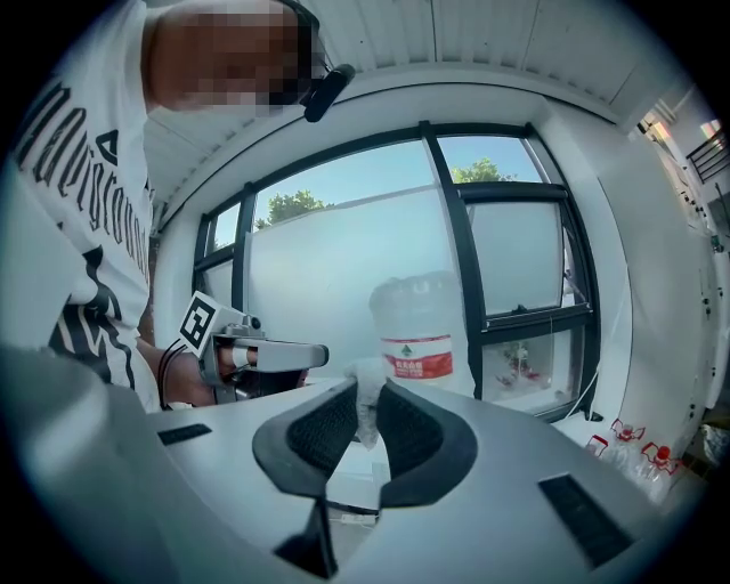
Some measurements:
<question>How far into the scene is the point at column 392, row 253, counting from the camera? Report lengths in millimeters. No need to be exact.</question>
<answer>1033 mm</answer>
<question>Distance of the point at column 412, row 314 from camera < 800 mm?</question>
<answer>Yes</answer>
<question>What's the camera depth reading for the point at column 454, row 213? Report lengths in millimeters. No need to be exact.</question>
<answer>867 mm</answer>
<question>Quick one: the point at column 222, row 322 or the point at column 337, row 234, which is farther out from the camera?</question>
<answer>The point at column 337, row 234</answer>
<question>In this image, is the point at column 428, row 221 over 750 mm away from the camera?</question>
<answer>Yes</answer>
